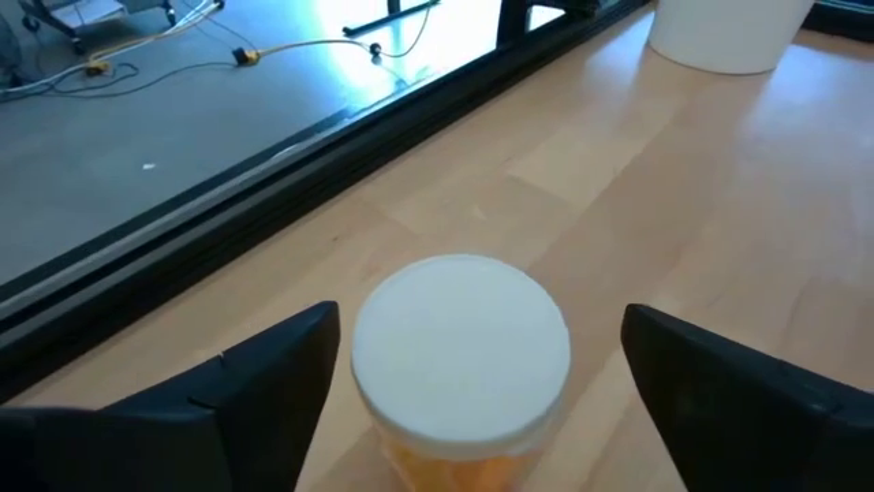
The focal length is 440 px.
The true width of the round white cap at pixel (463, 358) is 44 mm.
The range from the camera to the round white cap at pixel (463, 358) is 89 mm.
